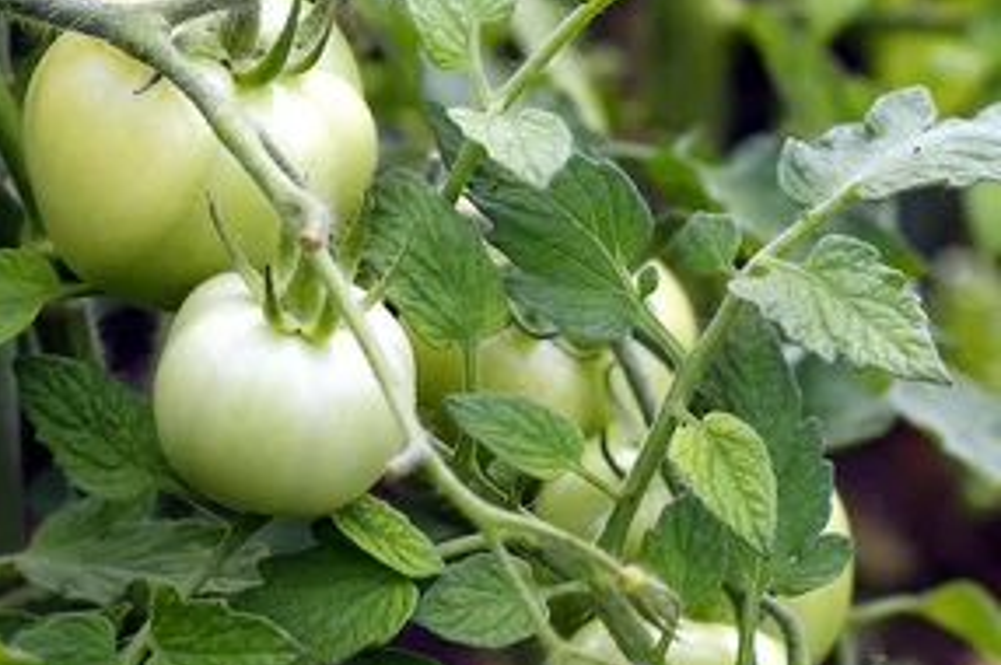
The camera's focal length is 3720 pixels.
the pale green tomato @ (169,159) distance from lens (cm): 71
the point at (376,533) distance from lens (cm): 69
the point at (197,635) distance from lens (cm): 69
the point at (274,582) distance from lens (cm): 71
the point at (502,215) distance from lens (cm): 72
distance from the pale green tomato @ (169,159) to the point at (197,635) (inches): 4
